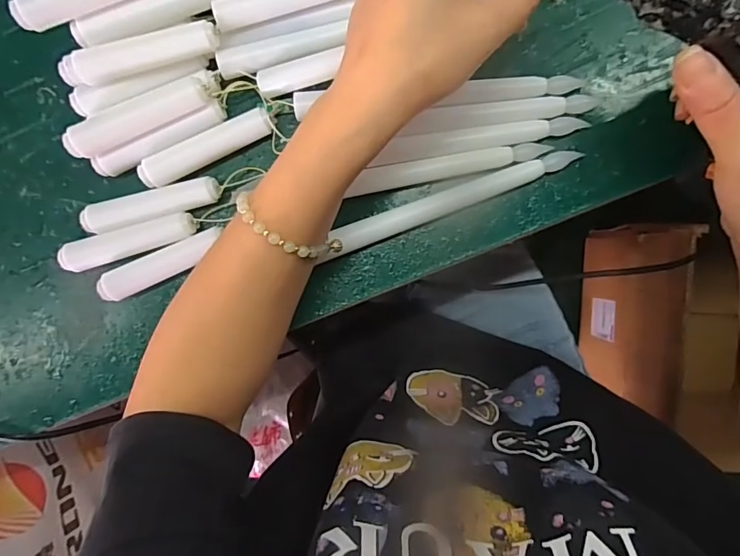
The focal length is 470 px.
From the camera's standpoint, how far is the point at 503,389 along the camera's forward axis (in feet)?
1.498

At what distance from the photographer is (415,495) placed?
0.277 meters

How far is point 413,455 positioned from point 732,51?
28.4 centimetres

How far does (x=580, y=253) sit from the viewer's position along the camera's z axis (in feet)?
3.433

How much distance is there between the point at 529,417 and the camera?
41.0 cm

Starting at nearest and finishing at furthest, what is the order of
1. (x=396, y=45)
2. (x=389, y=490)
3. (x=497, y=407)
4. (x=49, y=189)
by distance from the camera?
(x=396, y=45), (x=389, y=490), (x=49, y=189), (x=497, y=407)

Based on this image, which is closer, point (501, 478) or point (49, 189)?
point (501, 478)

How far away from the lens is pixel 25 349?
33.6 centimetres

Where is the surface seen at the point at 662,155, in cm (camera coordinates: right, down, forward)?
(17.2, -7.2, 27.8)

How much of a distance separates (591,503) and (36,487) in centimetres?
61.8

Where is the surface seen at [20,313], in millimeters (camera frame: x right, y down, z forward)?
(-247, 25, 334)

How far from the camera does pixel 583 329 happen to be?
102.6cm

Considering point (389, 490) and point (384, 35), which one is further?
point (389, 490)

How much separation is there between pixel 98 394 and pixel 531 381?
0.367m

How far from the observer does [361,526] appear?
0.243 m

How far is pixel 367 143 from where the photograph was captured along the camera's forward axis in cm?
21.6

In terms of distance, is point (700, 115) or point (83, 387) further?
point (83, 387)

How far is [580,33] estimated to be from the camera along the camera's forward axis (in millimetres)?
284

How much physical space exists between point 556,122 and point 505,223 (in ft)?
0.216

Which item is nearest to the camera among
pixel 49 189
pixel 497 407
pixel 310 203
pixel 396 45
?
pixel 396 45

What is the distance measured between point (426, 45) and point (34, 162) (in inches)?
11.17

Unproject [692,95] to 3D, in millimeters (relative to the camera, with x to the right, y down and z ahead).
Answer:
(145, -82, 212)

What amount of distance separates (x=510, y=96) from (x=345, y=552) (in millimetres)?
264
